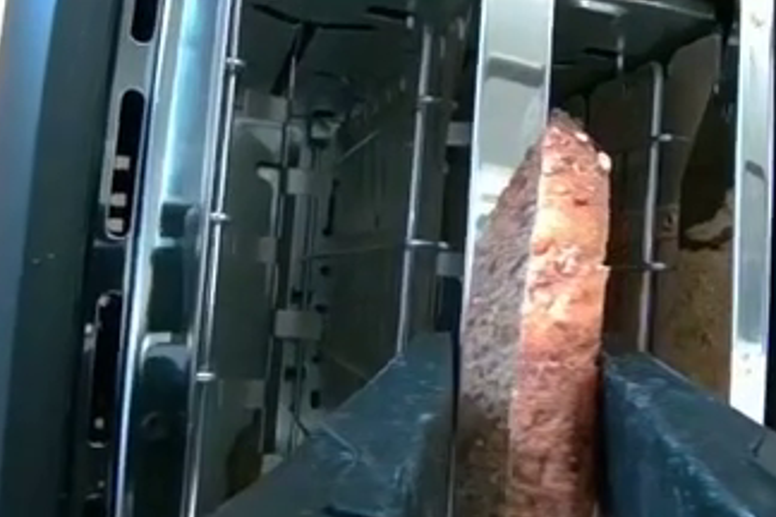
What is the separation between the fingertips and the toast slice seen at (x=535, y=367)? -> 0.4 in.
